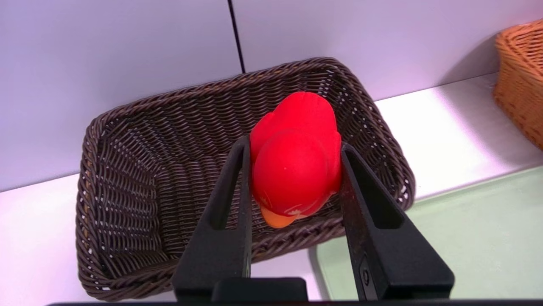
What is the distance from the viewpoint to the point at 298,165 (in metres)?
0.09

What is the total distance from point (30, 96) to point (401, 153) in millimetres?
377

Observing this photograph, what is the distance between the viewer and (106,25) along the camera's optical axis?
24.8 cm

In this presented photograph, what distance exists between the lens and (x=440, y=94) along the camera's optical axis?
1.382 feet

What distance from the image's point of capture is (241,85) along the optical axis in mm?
312

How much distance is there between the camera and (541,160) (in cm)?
35.0

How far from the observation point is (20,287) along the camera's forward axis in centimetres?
31.9

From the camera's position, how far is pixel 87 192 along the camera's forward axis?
25.5cm

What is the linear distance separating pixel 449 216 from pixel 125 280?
343 millimetres

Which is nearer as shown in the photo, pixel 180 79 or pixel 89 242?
pixel 89 242

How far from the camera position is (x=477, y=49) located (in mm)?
389

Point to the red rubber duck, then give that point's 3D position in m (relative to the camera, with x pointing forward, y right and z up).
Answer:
(297, 157), at (0.093, 0.009, -0.001)

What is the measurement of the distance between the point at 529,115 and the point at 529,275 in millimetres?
203

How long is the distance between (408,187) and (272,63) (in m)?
0.20

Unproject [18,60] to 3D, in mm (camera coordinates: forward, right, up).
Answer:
(252, -235, 88)

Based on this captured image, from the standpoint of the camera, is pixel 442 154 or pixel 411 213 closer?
pixel 411 213

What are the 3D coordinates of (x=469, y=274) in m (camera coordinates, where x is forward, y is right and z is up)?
(0.286, 0.210, -0.126)

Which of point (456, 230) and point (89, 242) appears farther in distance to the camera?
point (456, 230)
